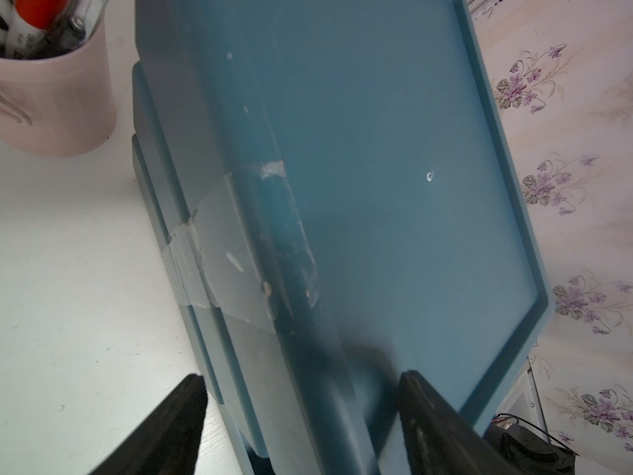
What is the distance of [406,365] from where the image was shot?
106 mm

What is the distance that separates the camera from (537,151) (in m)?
0.61

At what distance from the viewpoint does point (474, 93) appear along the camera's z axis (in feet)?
0.55

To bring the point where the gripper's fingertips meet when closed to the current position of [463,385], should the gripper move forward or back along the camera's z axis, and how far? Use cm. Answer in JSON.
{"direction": "forward", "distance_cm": 3.2}

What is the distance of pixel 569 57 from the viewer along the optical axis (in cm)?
55.1

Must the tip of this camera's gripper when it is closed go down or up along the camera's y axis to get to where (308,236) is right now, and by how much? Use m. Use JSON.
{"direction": "up", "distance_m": 0.050}

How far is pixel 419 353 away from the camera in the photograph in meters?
0.11

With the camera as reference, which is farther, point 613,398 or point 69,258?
point 613,398

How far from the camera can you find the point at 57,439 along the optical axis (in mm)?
193

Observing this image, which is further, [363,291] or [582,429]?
[582,429]

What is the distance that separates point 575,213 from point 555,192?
0.05 m

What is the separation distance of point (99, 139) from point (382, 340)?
0.908ft

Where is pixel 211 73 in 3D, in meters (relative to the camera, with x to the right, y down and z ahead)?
(-0.029, -0.042, 0.071)

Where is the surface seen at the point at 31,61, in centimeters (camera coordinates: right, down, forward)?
(-14.9, -8.6, 12.9)

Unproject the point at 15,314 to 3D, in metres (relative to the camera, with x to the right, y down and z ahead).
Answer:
(-0.227, 0.054, 0.188)

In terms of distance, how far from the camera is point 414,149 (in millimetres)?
125

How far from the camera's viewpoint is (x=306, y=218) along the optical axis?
0.09 metres

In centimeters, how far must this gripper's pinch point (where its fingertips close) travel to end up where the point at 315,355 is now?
2.8

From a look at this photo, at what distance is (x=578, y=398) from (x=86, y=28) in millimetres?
960

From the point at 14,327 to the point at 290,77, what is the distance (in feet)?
0.87

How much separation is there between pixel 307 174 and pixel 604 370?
2.703 ft

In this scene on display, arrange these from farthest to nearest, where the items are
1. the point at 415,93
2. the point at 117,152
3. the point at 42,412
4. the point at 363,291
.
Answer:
the point at 117,152, the point at 42,412, the point at 415,93, the point at 363,291

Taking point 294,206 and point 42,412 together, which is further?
point 42,412

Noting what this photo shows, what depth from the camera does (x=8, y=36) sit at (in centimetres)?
14.4

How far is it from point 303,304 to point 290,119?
5.5cm

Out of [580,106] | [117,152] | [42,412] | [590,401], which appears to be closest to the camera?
[42,412]

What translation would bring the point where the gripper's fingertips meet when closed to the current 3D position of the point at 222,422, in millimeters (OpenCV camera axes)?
(-88, 120, 162)
